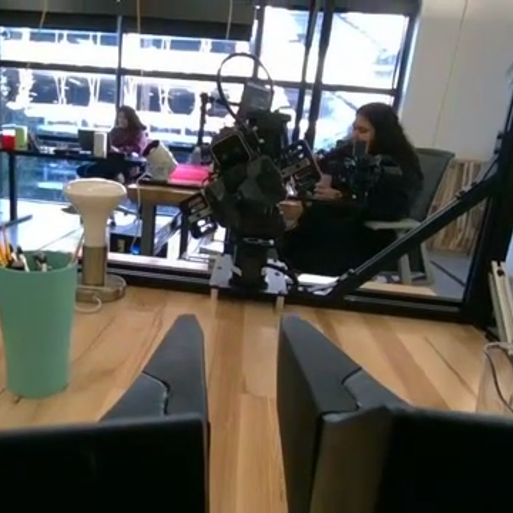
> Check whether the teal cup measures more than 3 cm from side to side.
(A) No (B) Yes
B
